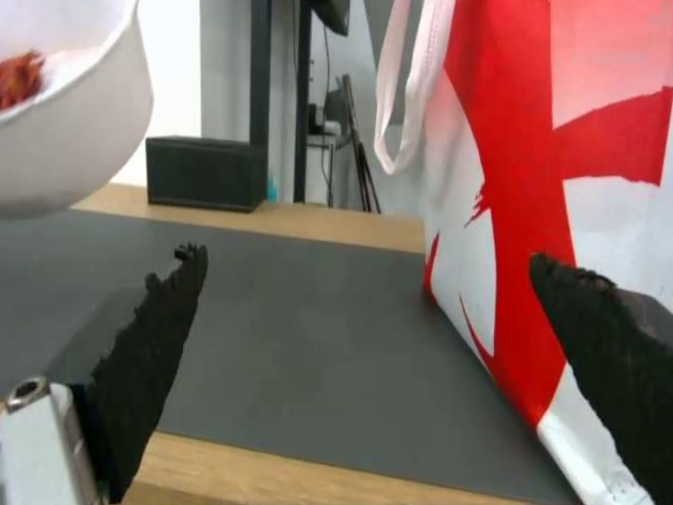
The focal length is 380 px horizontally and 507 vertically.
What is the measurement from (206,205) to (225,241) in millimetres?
176

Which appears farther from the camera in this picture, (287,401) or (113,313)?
(287,401)

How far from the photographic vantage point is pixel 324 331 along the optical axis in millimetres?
386

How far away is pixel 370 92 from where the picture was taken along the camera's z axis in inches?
111.28

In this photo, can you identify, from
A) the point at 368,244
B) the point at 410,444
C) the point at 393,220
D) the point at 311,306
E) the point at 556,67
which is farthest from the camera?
the point at 393,220

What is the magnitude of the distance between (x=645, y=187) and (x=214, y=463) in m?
0.266

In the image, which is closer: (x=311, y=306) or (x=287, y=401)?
(x=287, y=401)

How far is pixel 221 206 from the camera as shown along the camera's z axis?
29.09 inches

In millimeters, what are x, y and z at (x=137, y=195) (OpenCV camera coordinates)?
(-422, -91, 808)

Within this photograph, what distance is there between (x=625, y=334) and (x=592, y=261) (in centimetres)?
13.6

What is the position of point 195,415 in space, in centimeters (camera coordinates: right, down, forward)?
(-10.2, 8.9, 27.3)

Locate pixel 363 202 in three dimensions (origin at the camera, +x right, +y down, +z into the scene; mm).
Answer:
(207, -288, 2938)

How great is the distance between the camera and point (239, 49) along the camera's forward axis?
1030 mm

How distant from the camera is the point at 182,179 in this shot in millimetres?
730

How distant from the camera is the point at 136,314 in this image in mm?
91

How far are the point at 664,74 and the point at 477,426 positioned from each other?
7.93 inches

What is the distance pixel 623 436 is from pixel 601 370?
0.012m

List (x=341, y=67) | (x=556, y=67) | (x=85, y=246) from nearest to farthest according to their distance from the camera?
(x=556, y=67) → (x=85, y=246) → (x=341, y=67)

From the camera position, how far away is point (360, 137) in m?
2.851

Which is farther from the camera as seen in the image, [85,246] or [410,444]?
[85,246]

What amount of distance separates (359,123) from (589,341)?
2888 millimetres

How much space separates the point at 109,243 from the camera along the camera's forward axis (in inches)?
21.41

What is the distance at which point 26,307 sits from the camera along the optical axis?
1.240 ft
